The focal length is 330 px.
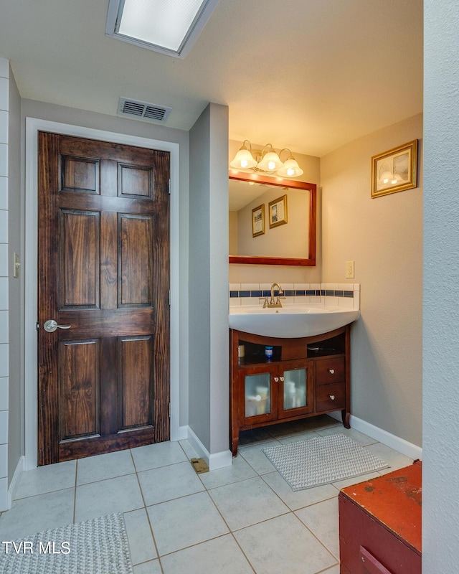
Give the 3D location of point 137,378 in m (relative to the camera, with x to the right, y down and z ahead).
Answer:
(-0.63, 0.63, 2.24)

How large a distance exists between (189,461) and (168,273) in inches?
48.5

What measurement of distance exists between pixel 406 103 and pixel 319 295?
1495 mm

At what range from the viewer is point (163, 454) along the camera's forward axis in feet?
7.02

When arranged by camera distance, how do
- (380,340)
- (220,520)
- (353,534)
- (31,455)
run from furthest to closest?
(380,340) → (31,455) → (220,520) → (353,534)

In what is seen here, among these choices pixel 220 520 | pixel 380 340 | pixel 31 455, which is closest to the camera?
pixel 220 520

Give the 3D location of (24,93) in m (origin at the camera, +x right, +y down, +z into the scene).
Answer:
(-1.19, -1.12, 1.90)

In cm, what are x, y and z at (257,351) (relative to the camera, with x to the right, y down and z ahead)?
(21, 48, 243)

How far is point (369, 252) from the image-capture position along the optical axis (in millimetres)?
2381

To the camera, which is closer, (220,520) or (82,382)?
(220,520)

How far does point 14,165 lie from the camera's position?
178cm

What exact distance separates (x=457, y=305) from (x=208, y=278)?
145 cm

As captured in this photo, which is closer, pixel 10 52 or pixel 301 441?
pixel 10 52

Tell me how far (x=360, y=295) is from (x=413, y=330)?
471 millimetres

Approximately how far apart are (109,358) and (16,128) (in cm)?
145

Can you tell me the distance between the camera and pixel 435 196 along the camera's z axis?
28.8 inches

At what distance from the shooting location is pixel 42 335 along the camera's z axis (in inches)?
78.6

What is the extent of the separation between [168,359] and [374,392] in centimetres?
150

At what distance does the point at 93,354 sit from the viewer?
2.12 meters

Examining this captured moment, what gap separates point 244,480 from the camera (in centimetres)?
185

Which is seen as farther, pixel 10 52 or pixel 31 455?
pixel 31 455

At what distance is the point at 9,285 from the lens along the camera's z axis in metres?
1.66

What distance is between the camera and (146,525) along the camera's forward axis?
1.50 meters
